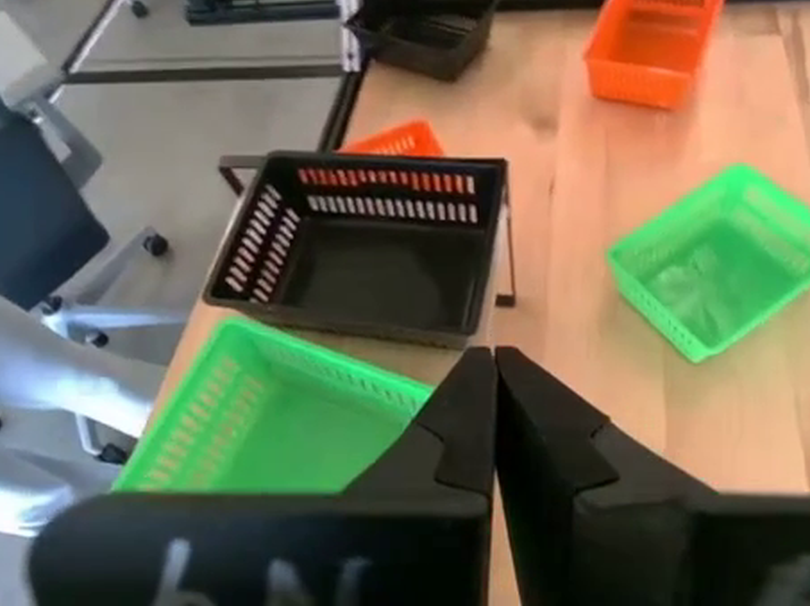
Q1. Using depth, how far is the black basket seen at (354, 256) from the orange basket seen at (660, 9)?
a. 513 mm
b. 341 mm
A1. a

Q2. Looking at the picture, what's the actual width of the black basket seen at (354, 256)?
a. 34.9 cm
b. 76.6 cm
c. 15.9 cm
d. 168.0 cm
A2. c

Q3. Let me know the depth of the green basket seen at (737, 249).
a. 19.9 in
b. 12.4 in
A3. a

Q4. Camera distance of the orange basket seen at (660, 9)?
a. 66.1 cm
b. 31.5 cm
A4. a

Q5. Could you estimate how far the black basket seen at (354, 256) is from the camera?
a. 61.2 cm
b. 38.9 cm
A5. b

